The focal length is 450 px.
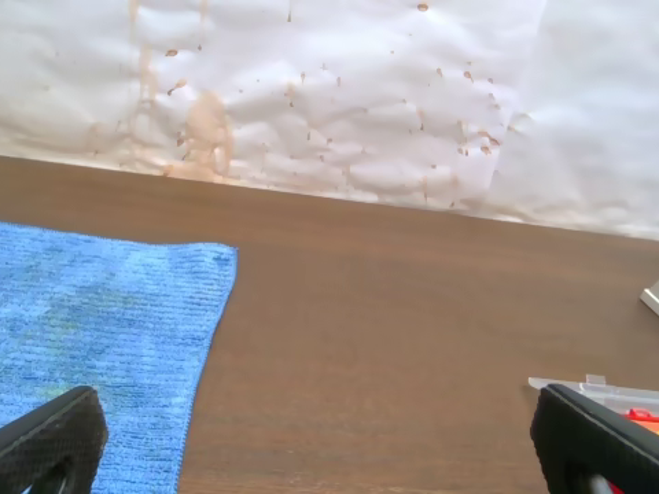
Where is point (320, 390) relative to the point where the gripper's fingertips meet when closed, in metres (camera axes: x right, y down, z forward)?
(-0.002, 0.068, 0.226)

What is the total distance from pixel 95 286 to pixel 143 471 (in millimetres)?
185

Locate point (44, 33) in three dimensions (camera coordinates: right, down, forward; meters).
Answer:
(-0.342, -0.257, 0.515)

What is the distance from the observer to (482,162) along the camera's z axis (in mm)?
615

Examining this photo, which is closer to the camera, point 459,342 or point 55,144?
point 459,342

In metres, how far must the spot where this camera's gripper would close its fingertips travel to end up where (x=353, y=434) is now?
0.217

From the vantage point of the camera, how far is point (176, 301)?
1.225 feet

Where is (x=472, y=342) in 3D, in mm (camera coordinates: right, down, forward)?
(127, 85, 401)

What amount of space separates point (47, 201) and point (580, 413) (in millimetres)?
556

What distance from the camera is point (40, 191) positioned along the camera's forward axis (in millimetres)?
507

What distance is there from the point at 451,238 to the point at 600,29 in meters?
0.306

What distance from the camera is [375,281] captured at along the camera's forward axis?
45.8cm

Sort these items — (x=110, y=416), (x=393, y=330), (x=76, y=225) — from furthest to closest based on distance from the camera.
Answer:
(x=76, y=225)
(x=393, y=330)
(x=110, y=416)

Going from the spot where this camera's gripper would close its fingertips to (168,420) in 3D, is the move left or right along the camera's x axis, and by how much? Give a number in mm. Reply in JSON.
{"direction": "left", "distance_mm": 97}

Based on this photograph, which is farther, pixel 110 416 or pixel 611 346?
pixel 611 346

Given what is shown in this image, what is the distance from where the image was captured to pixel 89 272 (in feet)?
1.271

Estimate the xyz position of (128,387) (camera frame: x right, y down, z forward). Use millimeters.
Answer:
(-134, 94, 290)

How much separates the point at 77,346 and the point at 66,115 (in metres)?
0.381

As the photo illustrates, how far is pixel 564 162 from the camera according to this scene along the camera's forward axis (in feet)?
2.041

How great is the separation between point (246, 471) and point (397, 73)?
1.568 ft

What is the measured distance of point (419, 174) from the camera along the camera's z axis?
0.620 meters

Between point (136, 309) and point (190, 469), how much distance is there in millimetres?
151

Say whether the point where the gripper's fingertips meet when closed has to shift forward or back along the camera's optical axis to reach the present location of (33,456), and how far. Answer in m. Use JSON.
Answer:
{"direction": "back", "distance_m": 0.021}

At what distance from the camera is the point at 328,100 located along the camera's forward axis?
0.571 m

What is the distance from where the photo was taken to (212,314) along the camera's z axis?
368 millimetres

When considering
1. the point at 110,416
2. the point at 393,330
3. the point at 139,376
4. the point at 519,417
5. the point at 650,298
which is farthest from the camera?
the point at 650,298

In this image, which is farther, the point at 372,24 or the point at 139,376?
the point at 372,24
